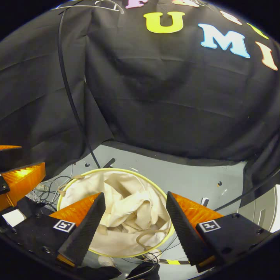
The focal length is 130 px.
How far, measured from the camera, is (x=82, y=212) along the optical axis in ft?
0.331

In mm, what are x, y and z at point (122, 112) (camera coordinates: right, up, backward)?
(-129, 232, -884)

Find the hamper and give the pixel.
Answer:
[120, 172]

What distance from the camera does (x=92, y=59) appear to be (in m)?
0.659

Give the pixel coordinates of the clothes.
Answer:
(130, 212)

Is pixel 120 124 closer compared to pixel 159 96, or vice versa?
pixel 159 96

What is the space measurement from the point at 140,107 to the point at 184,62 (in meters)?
0.451

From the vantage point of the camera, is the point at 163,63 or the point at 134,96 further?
the point at 134,96

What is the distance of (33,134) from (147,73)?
829mm

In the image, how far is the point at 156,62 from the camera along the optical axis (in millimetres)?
603

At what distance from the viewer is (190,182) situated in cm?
76.2

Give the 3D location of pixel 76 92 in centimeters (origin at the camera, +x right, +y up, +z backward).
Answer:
(-42.3, 36.9, -69.5)

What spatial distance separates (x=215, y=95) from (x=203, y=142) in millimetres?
401

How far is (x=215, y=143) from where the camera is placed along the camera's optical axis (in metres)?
0.813

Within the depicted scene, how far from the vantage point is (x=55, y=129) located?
26.02 inches

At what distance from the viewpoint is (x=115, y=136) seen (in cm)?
106.0

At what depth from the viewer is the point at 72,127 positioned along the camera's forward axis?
2.461ft

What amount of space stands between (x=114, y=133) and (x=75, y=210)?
3.190ft
